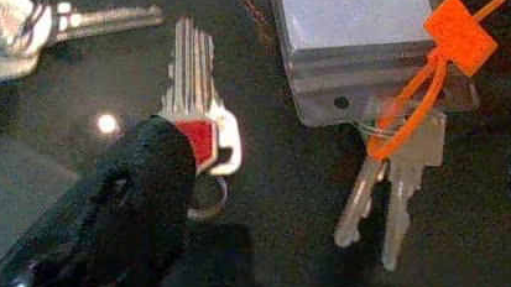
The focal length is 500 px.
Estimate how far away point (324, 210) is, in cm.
14.6
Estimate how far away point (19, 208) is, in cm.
13.5
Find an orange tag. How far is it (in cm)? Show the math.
Pixel: (464, 43)
Edges: (436, 10), (481, 64)
Apparent span = √((481 - 436)² + (64 - 10)²) = 70 px
Real span ≈ 2.1 cm
Depth = focal length × real span / apparent span = 500 × 2.1 / 70 = 15.0 cm
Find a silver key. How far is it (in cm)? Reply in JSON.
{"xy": [8, 29], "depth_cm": 14.4}
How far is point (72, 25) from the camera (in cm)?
14.9
